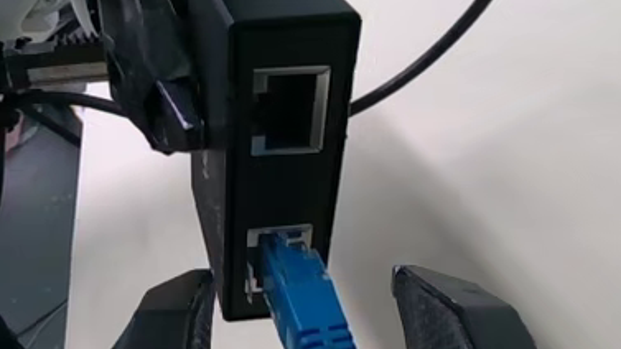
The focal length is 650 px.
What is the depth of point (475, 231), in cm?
26.6
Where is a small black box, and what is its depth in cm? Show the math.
Pixel: (270, 134)
Endpoints: (208, 130), (344, 127)
Size in the image = √((344 - 208)² + (130 - 127)²) = 136 px
True size ≈ 2.4 cm
Depth = focal length · true size / size in the image = 650 · 2.4 / 136 = 11.5 cm
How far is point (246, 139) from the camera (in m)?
0.11
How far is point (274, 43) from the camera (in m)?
0.10
